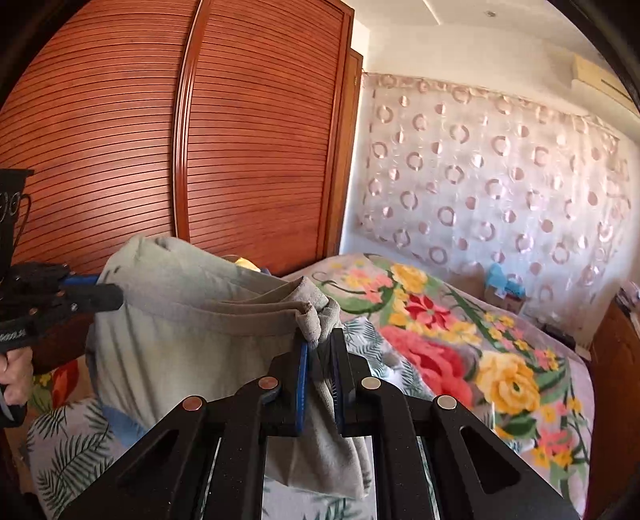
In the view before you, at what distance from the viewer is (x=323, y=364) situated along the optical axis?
11.2cm

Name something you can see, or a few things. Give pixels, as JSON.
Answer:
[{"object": "pants", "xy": [180, 340]}]

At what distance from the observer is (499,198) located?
1303 millimetres

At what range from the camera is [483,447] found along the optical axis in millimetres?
47

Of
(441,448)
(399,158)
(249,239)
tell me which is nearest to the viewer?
(441,448)

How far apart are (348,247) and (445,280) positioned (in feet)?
2.93

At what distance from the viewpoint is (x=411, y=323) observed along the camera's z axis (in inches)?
32.85

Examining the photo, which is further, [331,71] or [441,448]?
[331,71]

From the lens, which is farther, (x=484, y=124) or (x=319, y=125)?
(x=484, y=124)

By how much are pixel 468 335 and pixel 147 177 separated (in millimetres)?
1150

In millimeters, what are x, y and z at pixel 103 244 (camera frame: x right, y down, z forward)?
(-550, -80, 470)

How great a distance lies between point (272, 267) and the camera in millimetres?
982

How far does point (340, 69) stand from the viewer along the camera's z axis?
0.80m

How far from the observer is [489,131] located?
1.18m

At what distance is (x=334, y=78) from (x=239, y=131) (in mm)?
523

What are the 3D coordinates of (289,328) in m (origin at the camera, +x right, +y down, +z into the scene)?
(-0.016, 0.029, 0.135)

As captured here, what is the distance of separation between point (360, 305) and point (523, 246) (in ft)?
4.42

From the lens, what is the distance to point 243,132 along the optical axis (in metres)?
0.65
